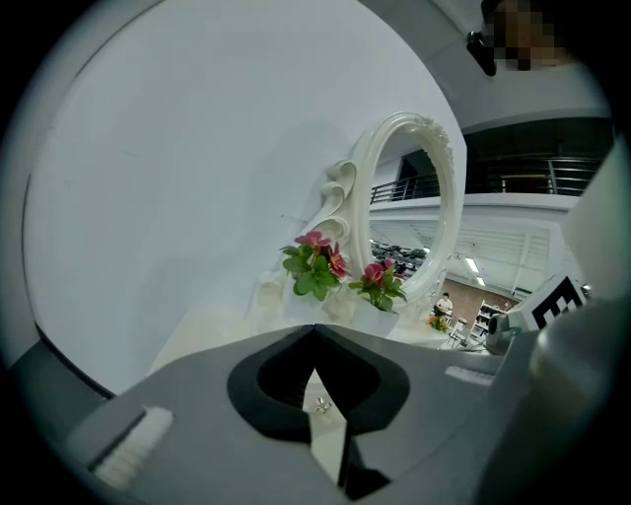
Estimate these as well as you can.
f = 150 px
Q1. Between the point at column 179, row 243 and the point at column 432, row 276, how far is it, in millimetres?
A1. 737

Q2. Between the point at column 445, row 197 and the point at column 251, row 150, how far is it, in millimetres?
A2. 689

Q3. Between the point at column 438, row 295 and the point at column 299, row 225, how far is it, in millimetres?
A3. 639

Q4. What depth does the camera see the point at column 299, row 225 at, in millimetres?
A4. 308

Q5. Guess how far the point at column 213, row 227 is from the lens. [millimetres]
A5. 249

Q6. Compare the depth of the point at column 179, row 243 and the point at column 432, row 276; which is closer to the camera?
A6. point at column 179, row 243

